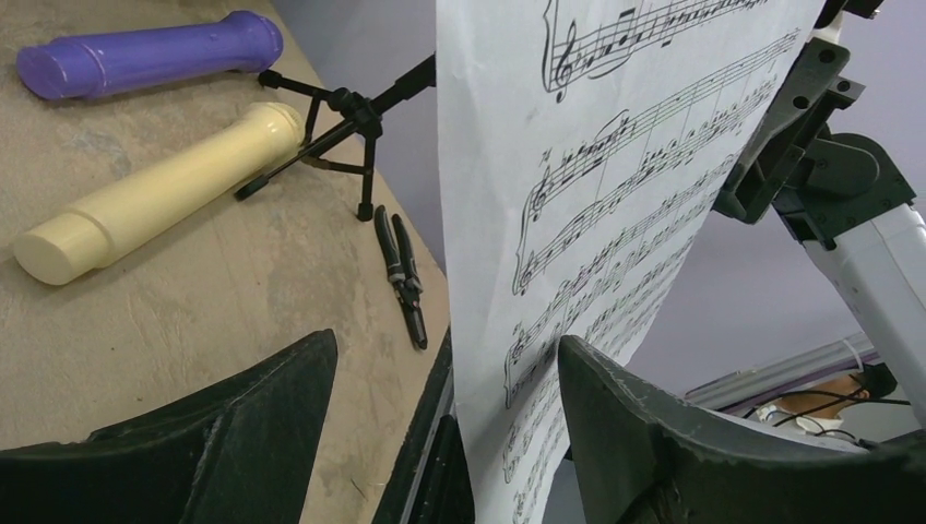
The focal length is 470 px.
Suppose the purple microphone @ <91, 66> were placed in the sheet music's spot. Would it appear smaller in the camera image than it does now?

No

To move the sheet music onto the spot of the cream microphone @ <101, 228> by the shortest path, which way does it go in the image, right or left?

Left

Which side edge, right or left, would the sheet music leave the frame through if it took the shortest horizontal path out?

Right

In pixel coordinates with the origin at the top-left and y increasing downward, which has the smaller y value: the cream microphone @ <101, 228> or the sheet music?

The sheet music

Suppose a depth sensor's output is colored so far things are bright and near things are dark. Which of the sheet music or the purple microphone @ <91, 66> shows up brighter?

The purple microphone

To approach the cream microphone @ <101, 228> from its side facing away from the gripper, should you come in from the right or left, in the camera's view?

Left

